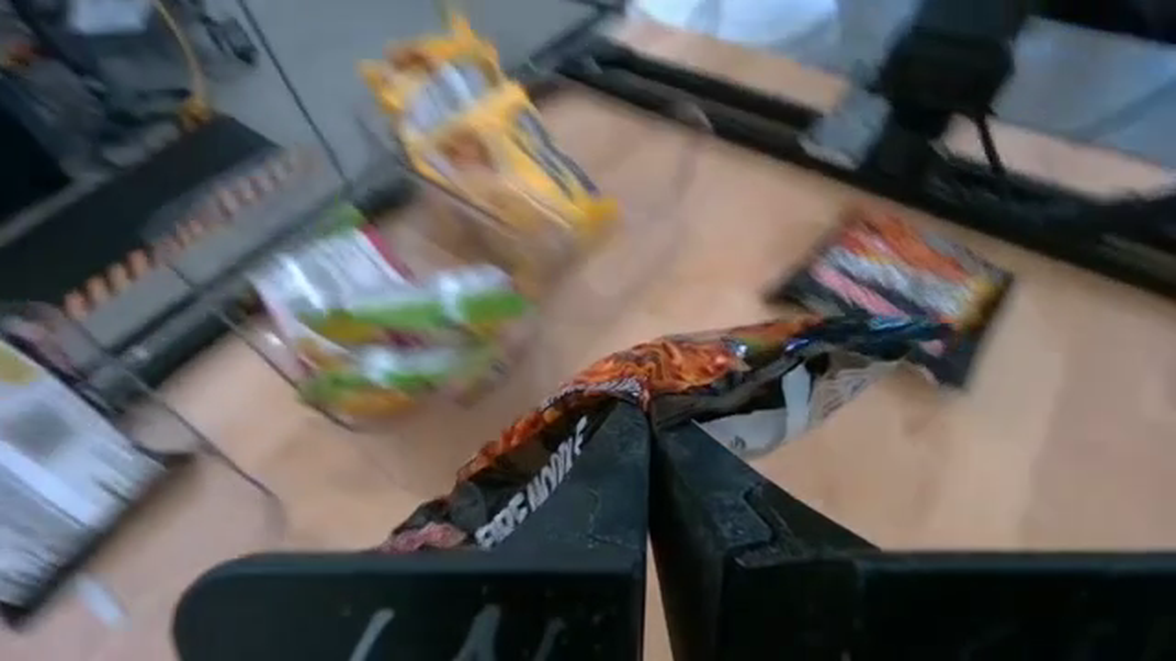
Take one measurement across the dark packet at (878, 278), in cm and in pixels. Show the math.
Real size ~ 13.6 cm
Edge pixels: (818, 249), (987, 333)
Apparent size = sqrt((987 - 818)**2 + (333 - 249)**2) = 189 px
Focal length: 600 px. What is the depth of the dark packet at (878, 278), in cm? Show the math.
Depth = focal length * real size / apparent size = 600 * 13.6 / 189 = 43.2 cm
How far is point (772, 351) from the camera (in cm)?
11.8
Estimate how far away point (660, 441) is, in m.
0.088
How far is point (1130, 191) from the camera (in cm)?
51.4
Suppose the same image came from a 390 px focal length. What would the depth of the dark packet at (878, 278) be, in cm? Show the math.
Depth = focal length * real size / apparent size = 390 * 13.6 / 189 = 28.1 cm
